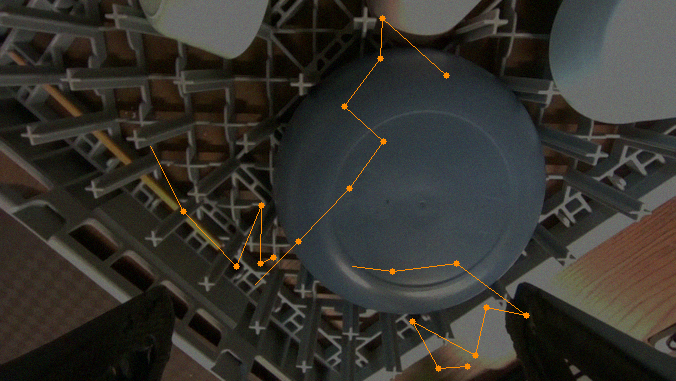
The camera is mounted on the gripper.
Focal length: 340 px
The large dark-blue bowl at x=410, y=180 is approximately 179 millimetres in width.
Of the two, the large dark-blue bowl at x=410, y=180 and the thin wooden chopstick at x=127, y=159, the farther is the thin wooden chopstick.
